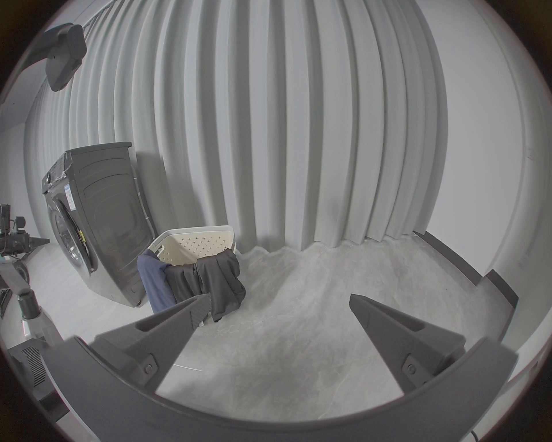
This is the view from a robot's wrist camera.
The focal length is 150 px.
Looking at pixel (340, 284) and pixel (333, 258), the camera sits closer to pixel (340, 284).
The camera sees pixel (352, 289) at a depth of 723 mm.
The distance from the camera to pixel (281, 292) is 746 mm.
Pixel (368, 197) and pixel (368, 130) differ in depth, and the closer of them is pixel (368, 130).
